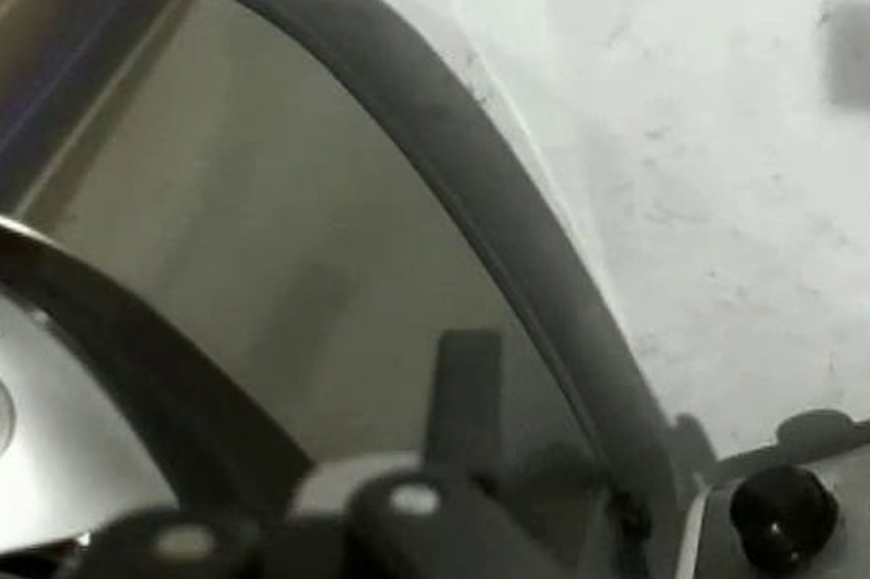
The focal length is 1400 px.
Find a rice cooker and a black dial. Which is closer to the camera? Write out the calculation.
Rice cooker: at (35, 264), depth ≈ 25.3 cm
Black dial: at (784, 509), depth ≈ 39.1 cm
Depths: 25.3 < 39.1
Answer: rice cooker
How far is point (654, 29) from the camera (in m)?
0.361
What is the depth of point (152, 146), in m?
0.288
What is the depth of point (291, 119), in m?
0.319
